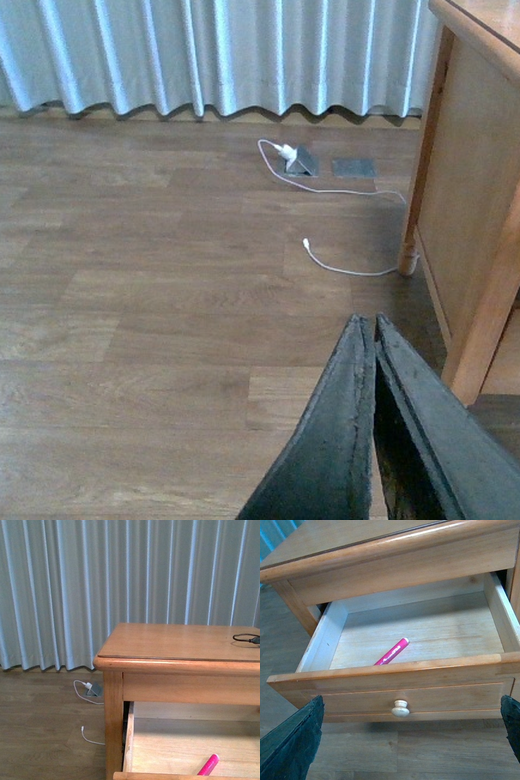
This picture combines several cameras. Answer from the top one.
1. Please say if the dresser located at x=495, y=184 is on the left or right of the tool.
Right
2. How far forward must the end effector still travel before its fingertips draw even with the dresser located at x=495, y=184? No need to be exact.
Approx. 365 millimeters
